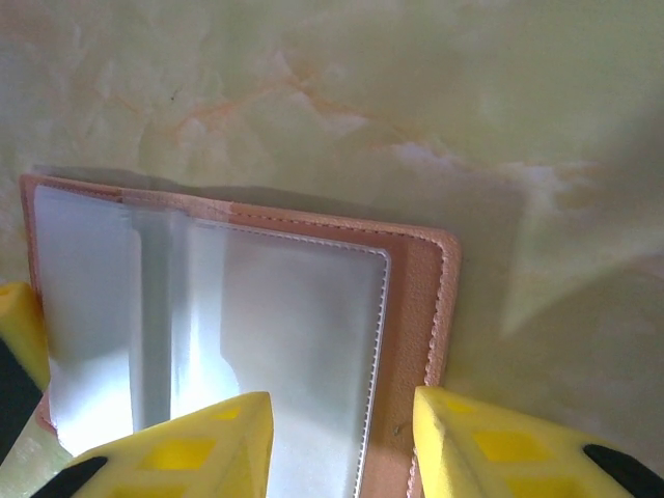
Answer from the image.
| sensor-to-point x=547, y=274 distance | 8 cm |
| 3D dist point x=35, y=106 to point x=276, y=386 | 13 cm |
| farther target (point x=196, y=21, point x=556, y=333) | point x=196, y=21 |
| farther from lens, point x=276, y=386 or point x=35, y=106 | point x=35, y=106 |
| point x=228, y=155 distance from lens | 11 cm |
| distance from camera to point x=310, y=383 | 11 cm |
